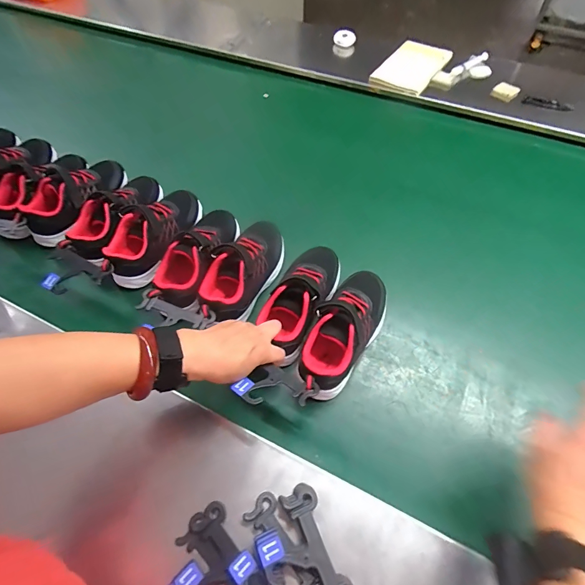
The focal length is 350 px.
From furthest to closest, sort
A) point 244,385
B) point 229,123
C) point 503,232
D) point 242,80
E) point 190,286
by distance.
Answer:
1. point 229,123
2. point 242,80
3. point 503,232
4. point 190,286
5. point 244,385

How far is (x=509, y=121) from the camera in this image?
2.525 ft

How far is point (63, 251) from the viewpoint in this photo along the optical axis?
0.518 meters

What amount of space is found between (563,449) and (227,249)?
16.98 inches

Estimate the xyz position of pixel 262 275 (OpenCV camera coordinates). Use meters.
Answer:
(-0.046, -0.025, 0.533)

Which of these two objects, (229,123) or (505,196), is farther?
(229,123)

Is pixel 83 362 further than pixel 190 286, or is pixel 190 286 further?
pixel 190 286

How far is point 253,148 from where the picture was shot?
58.54 inches

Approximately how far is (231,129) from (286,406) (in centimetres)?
119.9

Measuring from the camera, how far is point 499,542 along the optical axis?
0.308m

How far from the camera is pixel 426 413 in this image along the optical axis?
45.2cm

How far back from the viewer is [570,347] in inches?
25.12

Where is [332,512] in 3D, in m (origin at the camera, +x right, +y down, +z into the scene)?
(0.042, 0.234, 0.373)

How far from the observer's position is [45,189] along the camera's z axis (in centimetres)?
57.2

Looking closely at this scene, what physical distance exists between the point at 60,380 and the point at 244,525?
0.774ft

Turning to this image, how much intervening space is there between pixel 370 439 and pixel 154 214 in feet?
1.496

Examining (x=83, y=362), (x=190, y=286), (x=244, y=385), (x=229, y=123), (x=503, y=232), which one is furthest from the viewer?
(x=229, y=123)

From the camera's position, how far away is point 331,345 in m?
0.479

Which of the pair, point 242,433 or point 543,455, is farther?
point 242,433

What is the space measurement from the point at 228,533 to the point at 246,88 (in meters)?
1.150

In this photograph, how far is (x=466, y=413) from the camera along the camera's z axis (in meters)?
0.448

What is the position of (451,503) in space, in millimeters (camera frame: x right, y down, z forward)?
(187, 248, 410)

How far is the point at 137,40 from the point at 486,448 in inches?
48.85
